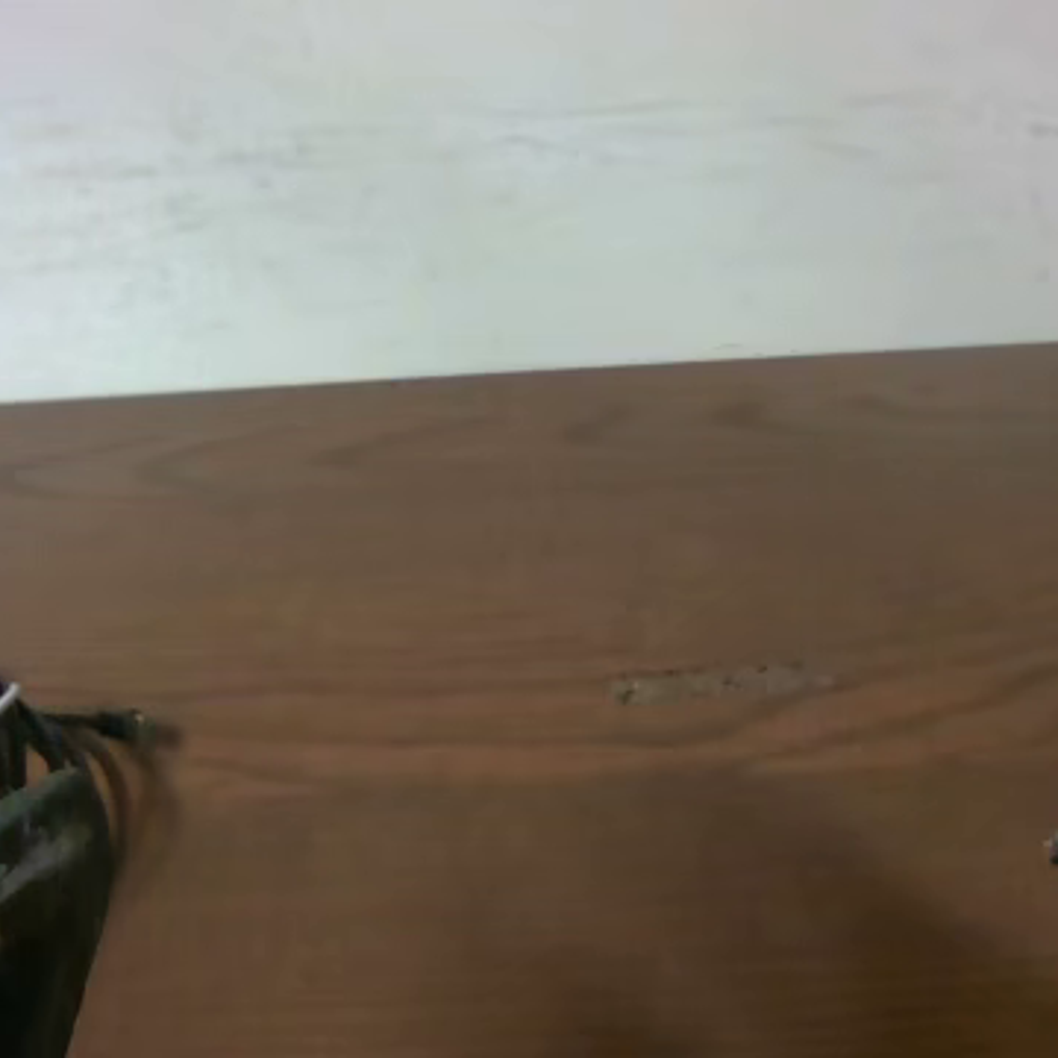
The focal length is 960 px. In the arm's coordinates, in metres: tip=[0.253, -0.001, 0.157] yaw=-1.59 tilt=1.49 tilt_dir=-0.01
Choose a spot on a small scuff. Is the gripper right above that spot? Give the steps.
Small scuff: pixel (712, 686)
Spot straight below the gripper: below the picture
Error right in the picture ≈ 0.038 m
Error up in the picture ≈ 0.219 m
Picture right, in the arm's axes = (cos(yaw), sin(yaw)) = (cos(-1.59), sin(-1.59)) = (-0.019, -1.000)
Picture up, in the arm's axes = (-sin(yaw), cos(yaw)) = (1.000, -0.019)
Move = error right × picture right + error up × picture up = 0.038 × (-0.019, -1.000) + 0.219 × (1.000, -0.019) = (0.218, -0.042) m
Target = tip + move = (0.253, -0.001) + (0.218, -0.042) = (0.471, -0.043) m
Length of the move = √(0.218² + (-0.042)²) = 0.222 m
Lined up (within 0.02 m)? 0.222 ≥ 0.02, so no
